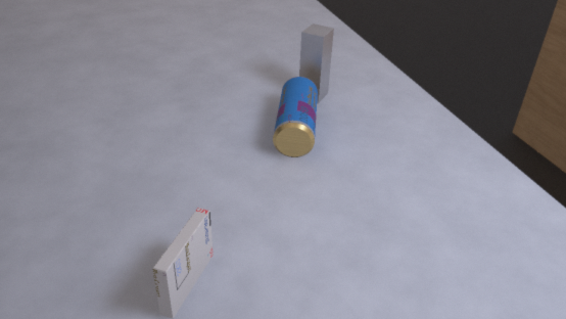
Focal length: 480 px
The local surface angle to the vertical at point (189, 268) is 0 deg.
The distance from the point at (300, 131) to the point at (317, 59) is 15.1 cm.
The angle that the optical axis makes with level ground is 37 deg.
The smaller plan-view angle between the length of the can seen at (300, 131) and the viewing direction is 4 deg.
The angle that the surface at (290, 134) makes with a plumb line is 0 deg.
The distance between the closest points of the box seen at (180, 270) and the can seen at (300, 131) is 17.4 cm.
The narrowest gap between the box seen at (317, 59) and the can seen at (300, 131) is 1.2 cm.
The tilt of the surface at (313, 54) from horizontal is 90 deg.
